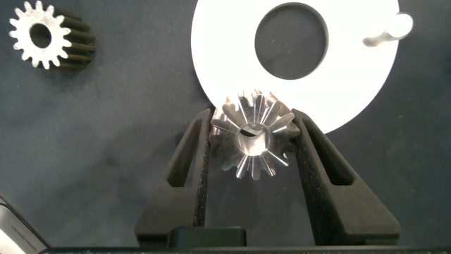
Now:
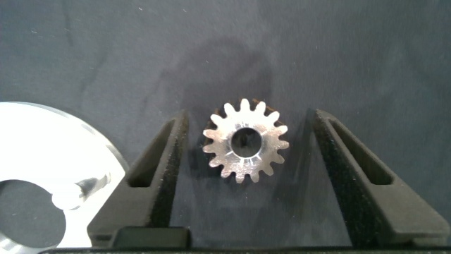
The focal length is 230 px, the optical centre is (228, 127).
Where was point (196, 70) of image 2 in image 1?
out of view
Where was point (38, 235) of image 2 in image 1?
[278, 67]
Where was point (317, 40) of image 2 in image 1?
out of view
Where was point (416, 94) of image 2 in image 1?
out of view
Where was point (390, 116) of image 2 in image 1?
out of view
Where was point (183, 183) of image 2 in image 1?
[422, 77]
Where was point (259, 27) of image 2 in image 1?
out of view
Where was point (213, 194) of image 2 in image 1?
[440, 97]
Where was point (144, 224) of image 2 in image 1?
on the gripper
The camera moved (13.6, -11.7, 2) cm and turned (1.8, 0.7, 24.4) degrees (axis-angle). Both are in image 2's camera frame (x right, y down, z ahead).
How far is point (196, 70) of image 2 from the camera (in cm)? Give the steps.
In image 1: out of view, so can't triangulate
Depth by eye ~ 12.8 cm
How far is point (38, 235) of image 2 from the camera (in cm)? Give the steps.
In image 1: (278, 67)
Lens distortion: small
Corrected for the turn = (278, 67) rotated by (-1.8, -0.7, -24.4) degrees = (247, 60)
Parallax in x = 247 - 38 = 209 px
Pixels from centre = 247 - 228 = 19 px
Depth = (focal length * move right - pixels from centre * move ahead) / parallax = (230 * 13.6 - 19 * 2) / 209 = (3128 - 38) / 209 = 3090 / 209 = 14.8 cm
